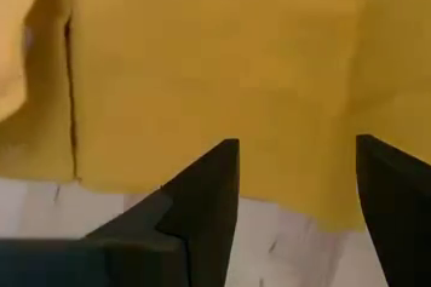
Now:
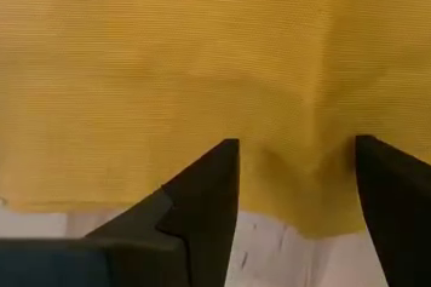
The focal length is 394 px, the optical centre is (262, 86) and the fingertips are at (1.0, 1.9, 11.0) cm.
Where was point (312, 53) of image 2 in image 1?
[340, 73]
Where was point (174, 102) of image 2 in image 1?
[227, 106]
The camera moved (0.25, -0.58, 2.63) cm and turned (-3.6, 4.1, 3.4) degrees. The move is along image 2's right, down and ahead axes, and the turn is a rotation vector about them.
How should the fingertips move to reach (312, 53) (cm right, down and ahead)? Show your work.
Match in image 1: (340, 73)
Lens distortion: small
Corrected for the turn = (340, 73) rotated by (3.6, -4.1, -3.4) degrees = (310, 45)
Disparity in y = 45 - 53 = -8 px, too small to triangulate
Depth by eye ~ 11.0 cm
Right of the camera = (x - centre x) * depth / focal length = (312 - 262) * 11.0 / 394 = 1.4 cm
Down from the camera = (y - centre y) * depth / focal length = (53 - 86) * 11.0 / 394 = -0.9 cm
Offset = (right, down, depth) - fingertips = (1.4, -0.9, 11.0) - (1.0, 1.9, 11.0) = (0.4, -2.8, 0.0) cm
Between the fingers? no
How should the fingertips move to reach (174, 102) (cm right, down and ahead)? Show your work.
Match in image 1: (227, 106)
Lens distortion: small
Corrected for the turn = (227, 106) rotated by (3.6, -4.1, -3.4) degrees = (199, 84)
Disparity in x = 199 - 174 = 25 px
Pixels from centre = 199 - 262 = -63 px
Depth = (focal length * move right - pixels from centre * move ahead) / disparity = (394 * 0.25 - (-63) * 2.63) / 25 = (98.5 - (-165.69)) / 25 = 264.19 / 25 = 10.6 cm
Right of the camera = (x - centre x) * depth / focal length = (174 - 262) * 10.6 / 394 = -2.4 cm
Down from the camera = (y - centre y) * depth / focal length = (102 - 86) * 10.6 / 394 = 0.4 cm
Offset = (right, down, depth) - fingertips = (-2.4, 0.4, 10.6) - (1.0, 1.9, 11.0) = (-3.4, -1.5, -0.4) cm
Between the fingers? maybe
